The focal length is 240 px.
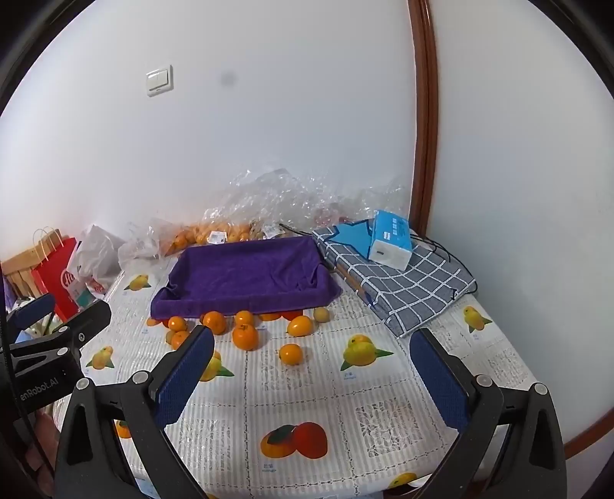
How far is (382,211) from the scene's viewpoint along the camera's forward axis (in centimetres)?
56.7

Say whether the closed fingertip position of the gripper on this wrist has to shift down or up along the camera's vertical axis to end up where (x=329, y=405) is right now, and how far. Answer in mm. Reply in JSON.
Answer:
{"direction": "down", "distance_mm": 154}

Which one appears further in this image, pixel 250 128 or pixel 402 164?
pixel 402 164

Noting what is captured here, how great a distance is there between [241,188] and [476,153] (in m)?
0.66

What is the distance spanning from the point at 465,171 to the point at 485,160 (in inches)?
3.27

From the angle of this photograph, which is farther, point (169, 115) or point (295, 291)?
point (169, 115)

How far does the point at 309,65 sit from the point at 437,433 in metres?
0.84

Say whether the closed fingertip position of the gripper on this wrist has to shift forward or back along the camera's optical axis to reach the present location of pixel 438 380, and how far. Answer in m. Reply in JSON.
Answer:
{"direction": "back", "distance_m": 0.053}

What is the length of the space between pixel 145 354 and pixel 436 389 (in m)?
0.44

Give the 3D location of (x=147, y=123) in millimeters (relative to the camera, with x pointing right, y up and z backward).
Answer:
(-494, 414, -492)

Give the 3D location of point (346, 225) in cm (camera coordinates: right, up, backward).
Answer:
(8.9, 9.2, -59.3)

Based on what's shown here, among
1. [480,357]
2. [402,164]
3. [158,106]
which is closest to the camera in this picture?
[480,357]

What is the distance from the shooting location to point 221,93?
0.50m

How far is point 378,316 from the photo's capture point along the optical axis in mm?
397

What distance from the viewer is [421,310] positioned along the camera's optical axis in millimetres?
375

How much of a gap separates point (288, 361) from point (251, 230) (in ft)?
1.35

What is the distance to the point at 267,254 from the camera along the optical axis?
566 mm

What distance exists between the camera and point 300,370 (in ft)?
1.05

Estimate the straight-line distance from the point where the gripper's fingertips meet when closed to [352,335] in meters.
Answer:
0.27

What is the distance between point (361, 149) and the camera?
65.0 cm

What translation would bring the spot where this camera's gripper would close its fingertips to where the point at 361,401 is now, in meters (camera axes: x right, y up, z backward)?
(0.066, -0.151, -0.144)

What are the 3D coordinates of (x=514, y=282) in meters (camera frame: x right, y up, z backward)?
(0.476, -0.048, -0.400)

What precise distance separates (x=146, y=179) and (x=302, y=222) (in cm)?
52.8

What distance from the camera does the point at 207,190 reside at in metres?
0.65

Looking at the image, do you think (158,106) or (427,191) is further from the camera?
(427,191)

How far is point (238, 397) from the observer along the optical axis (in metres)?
0.28

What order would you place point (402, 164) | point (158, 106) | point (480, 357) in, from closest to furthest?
point (480, 357) → point (158, 106) → point (402, 164)
